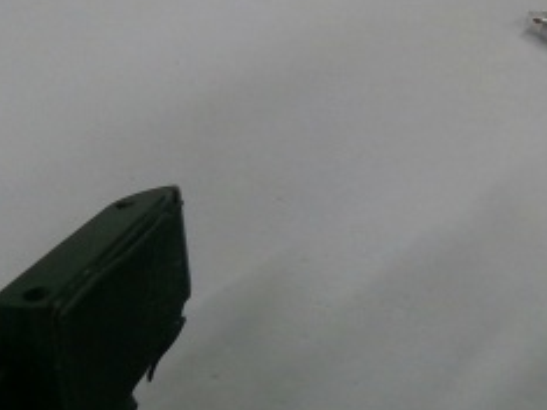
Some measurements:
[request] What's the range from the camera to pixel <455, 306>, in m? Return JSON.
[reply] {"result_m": 0.119}
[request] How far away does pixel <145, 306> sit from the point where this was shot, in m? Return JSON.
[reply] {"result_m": 0.080}
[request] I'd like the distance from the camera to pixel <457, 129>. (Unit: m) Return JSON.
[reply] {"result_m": 0.142}
